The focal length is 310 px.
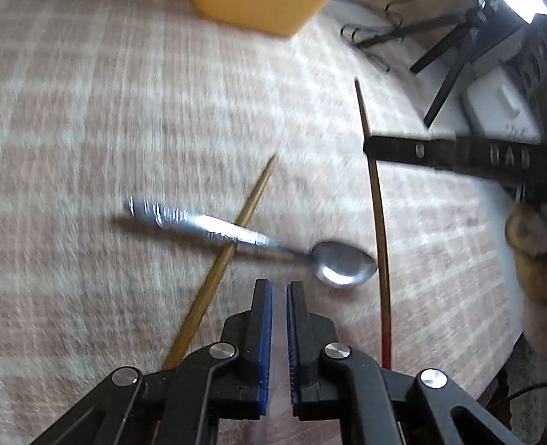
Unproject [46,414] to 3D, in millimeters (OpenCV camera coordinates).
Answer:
(-104, 90, 93)

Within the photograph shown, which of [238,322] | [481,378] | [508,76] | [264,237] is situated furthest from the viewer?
[508,76]

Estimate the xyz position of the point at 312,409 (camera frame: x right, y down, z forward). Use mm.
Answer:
(10, 48, 69)

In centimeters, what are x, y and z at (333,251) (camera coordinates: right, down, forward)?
(4.0, 2.0, 20.5)

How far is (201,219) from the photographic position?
0.540 ft

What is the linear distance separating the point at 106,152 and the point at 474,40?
42.8 centimetres

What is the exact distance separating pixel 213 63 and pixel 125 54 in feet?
0.229

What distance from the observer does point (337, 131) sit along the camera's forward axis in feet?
0.872

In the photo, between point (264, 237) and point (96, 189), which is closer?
point (96, 189)

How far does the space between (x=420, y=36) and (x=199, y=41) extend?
2.026 feet

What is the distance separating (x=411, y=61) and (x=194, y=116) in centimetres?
47.7

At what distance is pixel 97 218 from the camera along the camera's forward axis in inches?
5.53

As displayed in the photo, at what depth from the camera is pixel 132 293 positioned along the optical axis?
0.454 ft

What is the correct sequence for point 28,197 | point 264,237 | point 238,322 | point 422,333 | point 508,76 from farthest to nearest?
point 508,76
point 422,333
point 264,237
point 28,197
point 238,322

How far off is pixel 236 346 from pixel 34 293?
0.106m

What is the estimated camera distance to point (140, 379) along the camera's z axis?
0.067 meters

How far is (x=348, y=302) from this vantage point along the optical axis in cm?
20.5

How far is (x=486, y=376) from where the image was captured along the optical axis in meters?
0.276

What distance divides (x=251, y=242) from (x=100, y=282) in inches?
3.42

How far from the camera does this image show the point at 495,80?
453mm

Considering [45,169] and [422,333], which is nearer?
[45,169]

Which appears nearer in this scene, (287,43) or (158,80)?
(158,80)

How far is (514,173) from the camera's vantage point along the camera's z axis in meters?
0.103
